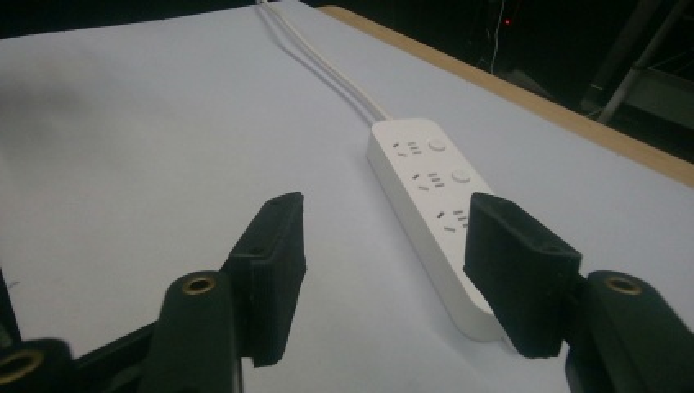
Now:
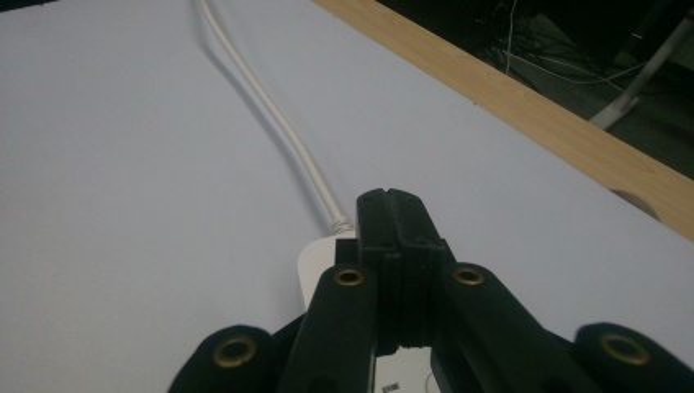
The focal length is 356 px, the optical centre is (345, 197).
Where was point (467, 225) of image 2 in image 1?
[467, 136]
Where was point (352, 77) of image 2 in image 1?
[383, 66]
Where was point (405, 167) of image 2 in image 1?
[425, 109]
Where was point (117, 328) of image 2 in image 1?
[262, 168]
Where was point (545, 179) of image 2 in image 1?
[516, 119]
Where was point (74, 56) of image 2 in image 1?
[193, 47]
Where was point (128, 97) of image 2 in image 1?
[236, 68]
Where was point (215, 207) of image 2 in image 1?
[307, 121]
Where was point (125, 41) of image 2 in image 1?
[224, 40]
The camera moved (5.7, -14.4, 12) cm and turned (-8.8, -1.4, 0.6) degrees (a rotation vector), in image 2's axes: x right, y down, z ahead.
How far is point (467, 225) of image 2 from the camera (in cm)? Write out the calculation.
Same point in image 1: (467, 136)
Lens distortion: small
Without the rotation = (467, 136) rotated by (8.8, 1.4, -0.6) degrees = (481, 75)
Disparity in y = 75 - 225 = -150 px
Pixels from centre = 75 - 197 = -122 px
Depth = (focal length * move down - pixels from centre * move ahead) / disparity = (356 * (-14.4) - (-122) * 12) / (-150) = (-5126.4 - (-1464)) / (-150) = -3662.4 / (-150) = 24.4 cm
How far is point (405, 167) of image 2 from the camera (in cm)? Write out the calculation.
Same point in image 1: (425, 109)
Lens distortion: small
Without the rotation = (425, 109) rotated by (8.8, 1.4, -0.6) degrees = (437, 47)
Disparity in y = 47 - 167 = -120 px
Pixels from centre = 47 - 197 = -150 px
Depth = (focal length * move down - pixels from centre * move ahead) / disparity = (356 * (-14.4) - (-150) * 12) / (-120) = (-5126.4 - (-1800)) / (-120) = -3326.4 / (-120) = 27.7 cm
